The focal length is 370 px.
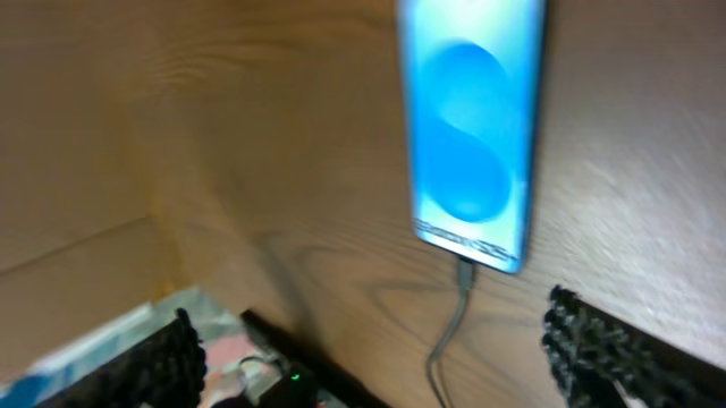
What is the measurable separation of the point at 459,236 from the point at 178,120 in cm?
46.2

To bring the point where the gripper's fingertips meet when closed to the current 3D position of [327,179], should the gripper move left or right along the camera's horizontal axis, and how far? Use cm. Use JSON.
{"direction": "left", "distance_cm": 2.8}

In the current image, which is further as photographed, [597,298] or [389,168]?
[389,168]

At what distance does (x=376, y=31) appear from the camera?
226 millimetres

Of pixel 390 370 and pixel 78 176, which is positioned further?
pixel 78 176

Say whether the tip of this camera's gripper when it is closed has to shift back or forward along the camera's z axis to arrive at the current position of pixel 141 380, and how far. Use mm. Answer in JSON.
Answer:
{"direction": "back", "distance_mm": 22}

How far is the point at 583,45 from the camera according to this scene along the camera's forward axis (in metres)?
0.154

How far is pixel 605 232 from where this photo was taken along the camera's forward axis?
17.8 cm

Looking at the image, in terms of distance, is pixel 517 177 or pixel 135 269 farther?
pixel 135 269

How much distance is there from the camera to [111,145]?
2.600ft

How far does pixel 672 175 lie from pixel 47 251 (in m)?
0.987

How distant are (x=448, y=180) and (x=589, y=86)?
0.087 metres

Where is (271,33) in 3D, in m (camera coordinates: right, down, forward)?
(-0.072, -0.138, 0.299)

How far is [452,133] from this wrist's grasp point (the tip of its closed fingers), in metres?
0.144

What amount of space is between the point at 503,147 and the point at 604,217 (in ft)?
0.189

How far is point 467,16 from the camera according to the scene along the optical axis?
17.4cm

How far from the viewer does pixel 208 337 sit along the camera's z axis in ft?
3.382

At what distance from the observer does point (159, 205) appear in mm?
824

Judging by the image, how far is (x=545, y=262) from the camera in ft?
0.679

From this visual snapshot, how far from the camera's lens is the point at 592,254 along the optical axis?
0.611 feet

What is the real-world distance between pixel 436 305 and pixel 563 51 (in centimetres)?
19.7

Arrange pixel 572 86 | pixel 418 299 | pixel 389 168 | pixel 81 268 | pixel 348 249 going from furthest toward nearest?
pixel 81 268, pixel 348 249, pixel 418 299, pixel 389 168, pixel 572 86

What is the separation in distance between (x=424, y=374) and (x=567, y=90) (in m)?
0.273

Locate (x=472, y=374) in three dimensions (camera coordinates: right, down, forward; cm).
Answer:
(8.9, 13.6, 28.9)

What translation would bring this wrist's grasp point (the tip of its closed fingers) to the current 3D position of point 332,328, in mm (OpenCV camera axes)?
(-32, 114, 342)

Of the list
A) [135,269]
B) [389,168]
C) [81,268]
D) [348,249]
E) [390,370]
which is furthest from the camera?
[135,269]

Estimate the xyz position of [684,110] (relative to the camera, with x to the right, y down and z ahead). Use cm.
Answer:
(12.4, -3.5, 14.0)
